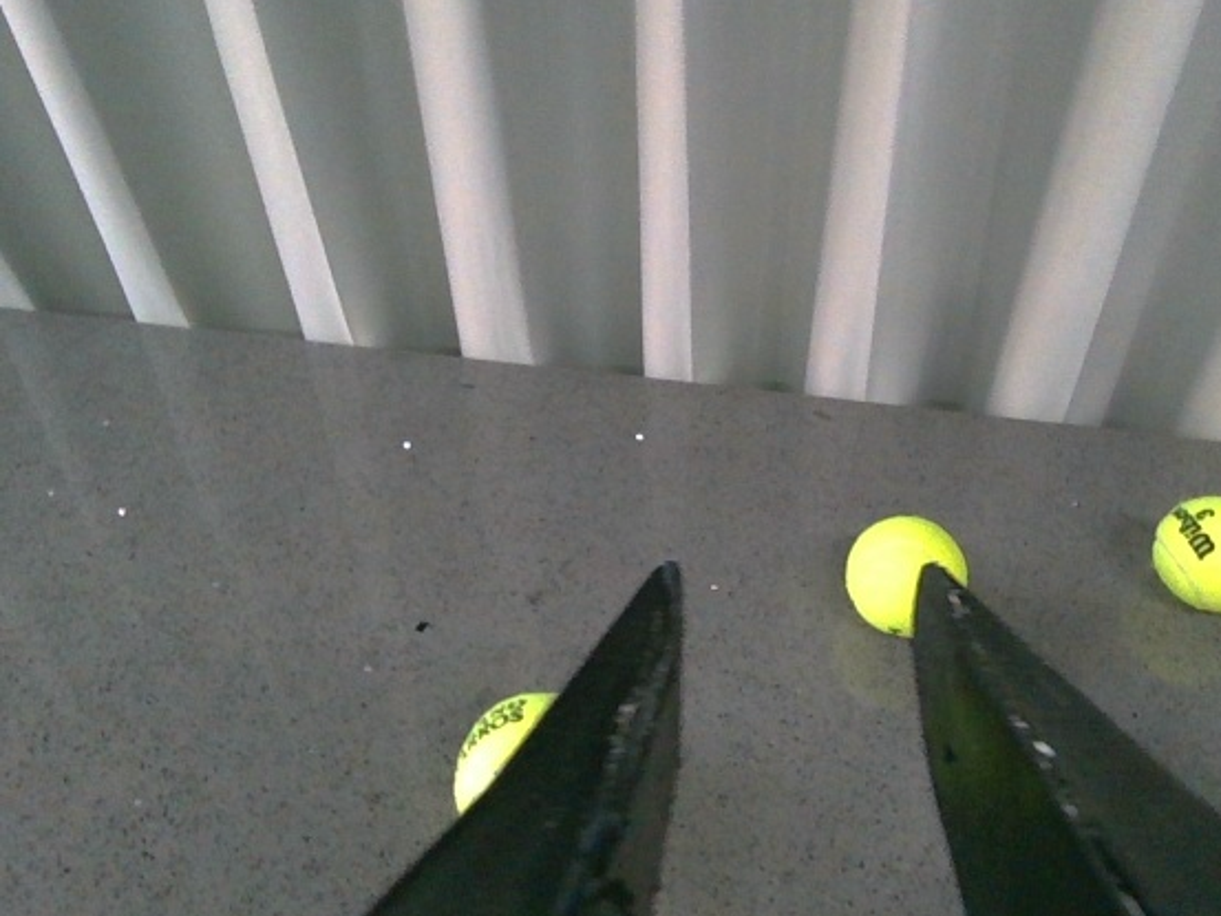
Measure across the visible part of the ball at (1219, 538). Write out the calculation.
Real size ≈ 6.6 cm
Endpoints: (1219, 497), (1219, 612)
Size in pixels = 612 - 497 = 115 px
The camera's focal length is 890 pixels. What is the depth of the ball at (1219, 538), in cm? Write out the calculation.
Distance = focal length * real size / size in pixels = 890 * 6.6 / 115 = 51.1 cm
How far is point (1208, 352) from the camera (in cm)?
64.6
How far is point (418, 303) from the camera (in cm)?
74.2
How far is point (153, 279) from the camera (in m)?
0.76
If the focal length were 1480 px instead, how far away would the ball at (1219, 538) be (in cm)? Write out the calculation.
Distance = focal length * real size / size in pixels = 1480 * 6.6 / 115 = 84.9 cm
